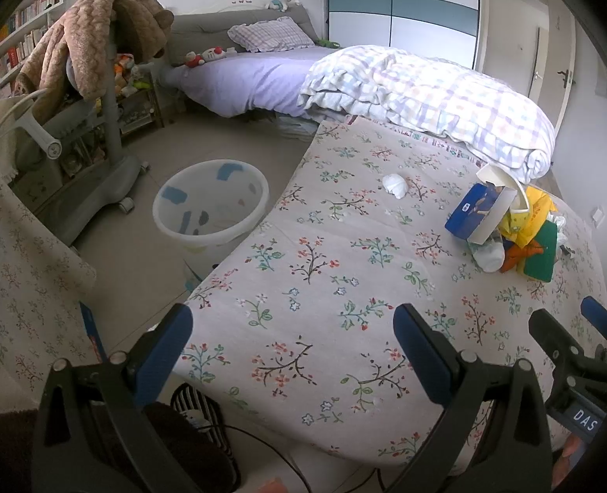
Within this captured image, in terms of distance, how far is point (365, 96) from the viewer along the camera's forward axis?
497 mm

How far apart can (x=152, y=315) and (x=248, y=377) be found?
49.5 cm

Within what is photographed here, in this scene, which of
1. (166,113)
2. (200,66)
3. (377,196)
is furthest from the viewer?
(166,113)

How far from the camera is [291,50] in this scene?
4.220ft

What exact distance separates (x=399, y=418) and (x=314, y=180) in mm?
317

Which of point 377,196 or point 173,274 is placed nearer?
point 377,196

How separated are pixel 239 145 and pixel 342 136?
2.558ft

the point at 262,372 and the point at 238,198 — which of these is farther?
the point at 238,198

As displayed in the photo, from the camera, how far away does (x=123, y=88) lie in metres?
0.94

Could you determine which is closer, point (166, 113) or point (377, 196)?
point (377, 196)

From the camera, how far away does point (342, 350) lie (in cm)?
19.4

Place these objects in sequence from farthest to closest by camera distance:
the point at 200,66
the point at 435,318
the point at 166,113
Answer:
the point at 166,113 > the point at 200,66 > the point at 435,318

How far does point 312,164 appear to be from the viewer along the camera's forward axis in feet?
1.23

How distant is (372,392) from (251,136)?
1211 millimetres

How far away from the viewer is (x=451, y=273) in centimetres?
24.7

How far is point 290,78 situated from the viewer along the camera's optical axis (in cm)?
68.8

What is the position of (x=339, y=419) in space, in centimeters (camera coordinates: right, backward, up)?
(3.0, -15.5, -13.9)

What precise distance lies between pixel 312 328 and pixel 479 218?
0.774 ft

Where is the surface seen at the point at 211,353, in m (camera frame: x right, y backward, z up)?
(-0.080, -0.187, -0.095)

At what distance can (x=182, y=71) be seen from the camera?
40.30 inches

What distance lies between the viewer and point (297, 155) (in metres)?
0.99

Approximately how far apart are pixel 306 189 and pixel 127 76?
1.63 meters

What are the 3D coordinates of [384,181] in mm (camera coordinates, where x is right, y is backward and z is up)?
(120, -333, 96)
